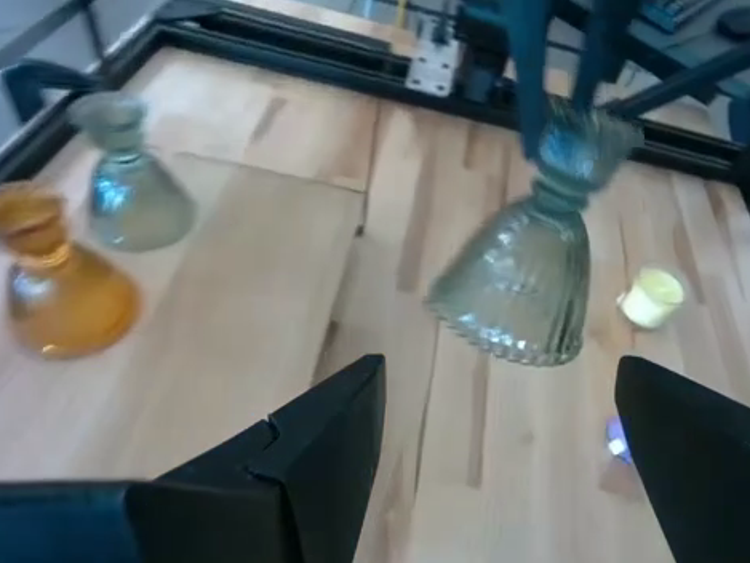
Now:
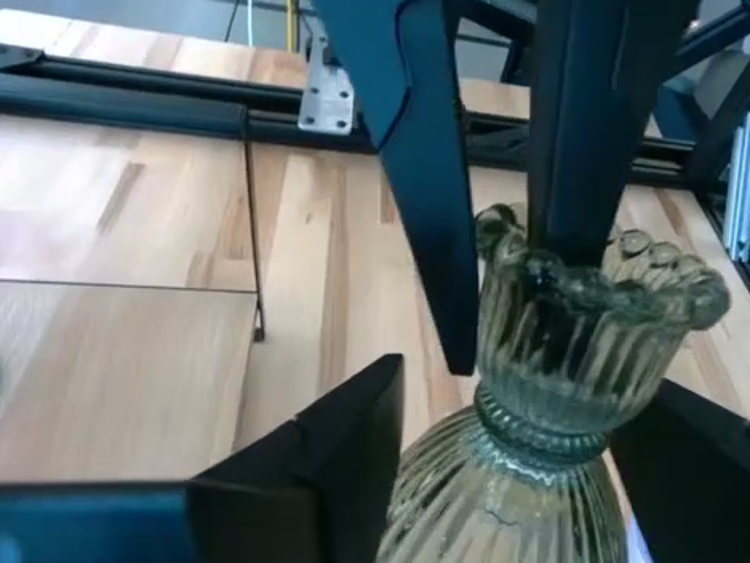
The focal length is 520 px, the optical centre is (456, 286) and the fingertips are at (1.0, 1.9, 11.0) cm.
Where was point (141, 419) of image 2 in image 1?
[279, 262]
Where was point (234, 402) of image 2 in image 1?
[343, 263]
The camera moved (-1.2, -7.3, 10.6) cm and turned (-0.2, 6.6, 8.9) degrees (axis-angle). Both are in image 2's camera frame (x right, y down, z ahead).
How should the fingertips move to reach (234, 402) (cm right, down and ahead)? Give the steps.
In image 1: (343, 263)
Lens distortion: small
Without the rotation = (343, 263) rotated by (0.2, -6.6, -8.9) degrees = (276, 283)
Parallax in y = 283 − 402 = -119 px
Pixels from centre = 283 − 286 = -3 px
Depth = (focal length × move down − pixels from centre × move ahead) ÷ parallax = (520 × (-7.3) − (-3) × 10.6) ÷ (-119) = (-3796 − (-31.8)) ÷ (-119) = -3764.2 ÷ (-119) = 31.6 cm
Right of the camera ≈ -13.7 cm
Down from the camera ≈ 7.1 cm
Offset = (right, down, depth) − fingertips = (-13.7, 7.1, 31.6) − (1.0, 1.9, 11.0) = (-14.7, 5.2, 20.6) cm
Is that point where the fingertips would close? no
